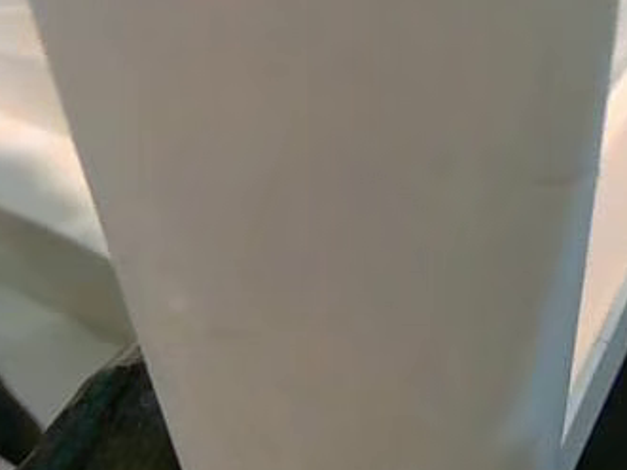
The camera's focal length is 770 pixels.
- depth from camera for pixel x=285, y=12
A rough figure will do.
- Its depth is about 5 centimeters.
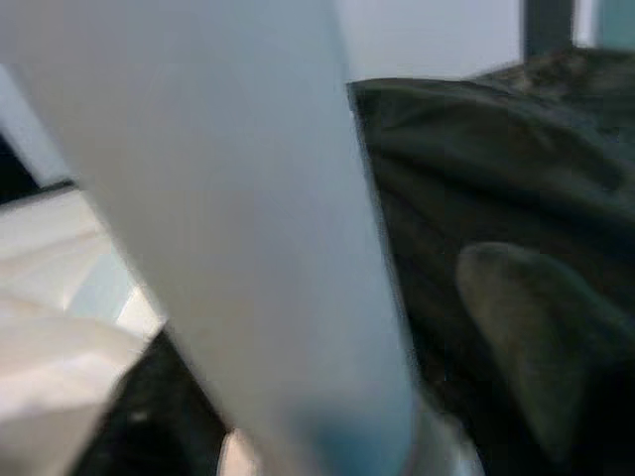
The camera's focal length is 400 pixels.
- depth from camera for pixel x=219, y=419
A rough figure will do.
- Its depth is about 6 centimeters.
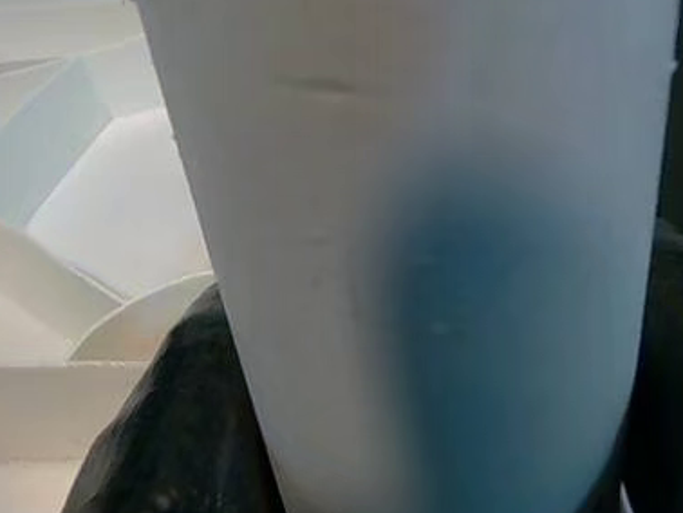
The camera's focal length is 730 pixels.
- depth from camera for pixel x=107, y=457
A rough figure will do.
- Its depth is about 6 centimeters.
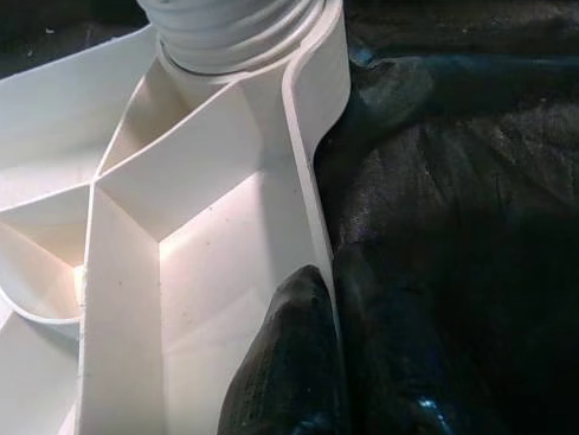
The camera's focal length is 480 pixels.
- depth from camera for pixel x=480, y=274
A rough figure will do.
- Its depth is about 11 centimeters.
